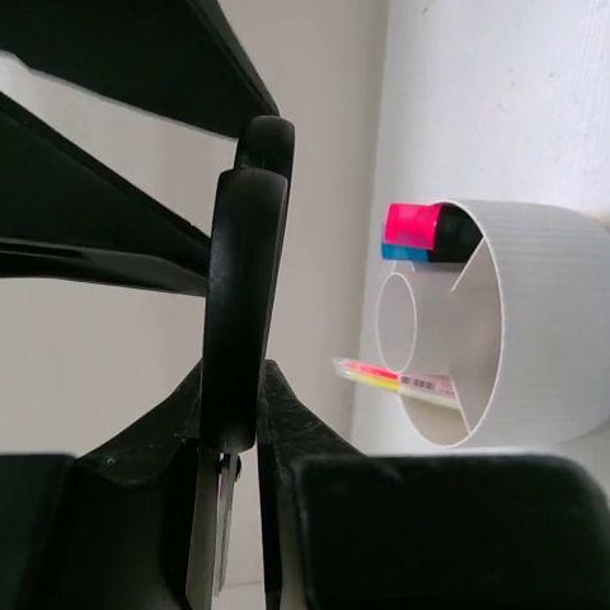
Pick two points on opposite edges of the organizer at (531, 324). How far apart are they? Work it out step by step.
True size ≈ 13.1 cm
Edges: (509, 202), (509, 445)
Apparent size = 445 - 202 = 243 px
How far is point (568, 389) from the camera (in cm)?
24.1
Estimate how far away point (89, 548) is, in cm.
4.6
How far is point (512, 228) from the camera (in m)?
0.250
